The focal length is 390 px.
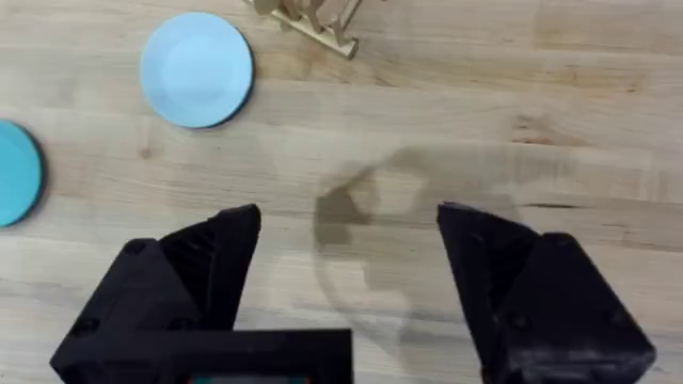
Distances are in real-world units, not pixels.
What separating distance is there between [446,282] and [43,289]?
417mm

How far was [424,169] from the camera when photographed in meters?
0.380

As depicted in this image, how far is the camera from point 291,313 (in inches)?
15.37

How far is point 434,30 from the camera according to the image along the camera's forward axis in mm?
379

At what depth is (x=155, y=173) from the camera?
0.400m

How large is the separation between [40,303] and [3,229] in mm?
87

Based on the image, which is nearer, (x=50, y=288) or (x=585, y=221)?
(x=585, y=221)

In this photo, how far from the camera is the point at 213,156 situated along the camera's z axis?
0.395 metres

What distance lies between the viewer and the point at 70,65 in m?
0.406

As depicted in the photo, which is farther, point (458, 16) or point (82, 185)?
point (82, 185)

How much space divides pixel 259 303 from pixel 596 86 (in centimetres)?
38.7

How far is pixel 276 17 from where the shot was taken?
0.378 meters

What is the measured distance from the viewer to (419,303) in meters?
0.381

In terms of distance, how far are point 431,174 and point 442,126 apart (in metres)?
0.048

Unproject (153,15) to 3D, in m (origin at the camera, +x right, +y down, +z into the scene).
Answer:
(-0.198, -0.176, 0.400)

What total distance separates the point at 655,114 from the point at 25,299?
65.7 centimetres

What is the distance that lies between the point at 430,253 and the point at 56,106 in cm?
41.5

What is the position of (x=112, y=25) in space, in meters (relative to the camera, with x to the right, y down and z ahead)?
(-0.241, -0.167, 0.403)

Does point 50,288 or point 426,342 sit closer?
point 426,342

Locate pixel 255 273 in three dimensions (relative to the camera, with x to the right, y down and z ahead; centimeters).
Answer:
(-9.1, 8.8, 39.3)

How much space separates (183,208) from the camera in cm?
39.8
